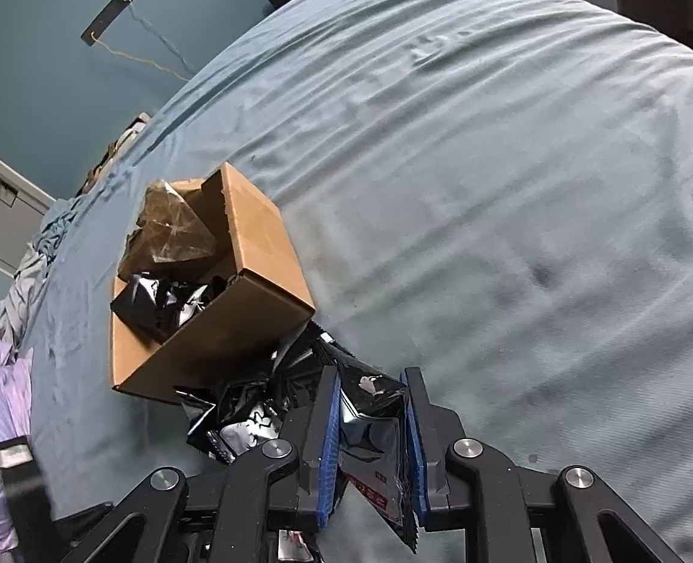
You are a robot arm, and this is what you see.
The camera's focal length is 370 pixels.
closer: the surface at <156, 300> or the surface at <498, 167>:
surface at <498, 167>
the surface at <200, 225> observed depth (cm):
32.3
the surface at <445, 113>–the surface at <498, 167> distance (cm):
8.5
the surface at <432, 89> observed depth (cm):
31.4
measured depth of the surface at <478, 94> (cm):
28.3
